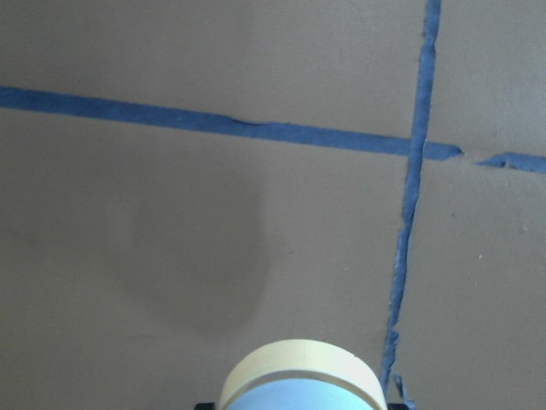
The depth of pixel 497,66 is 23.8 centimeters.
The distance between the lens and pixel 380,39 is 22.2 centimeters.
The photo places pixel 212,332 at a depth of 21.7 centimeters.
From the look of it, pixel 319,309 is 22.7 centimeters from the camera.
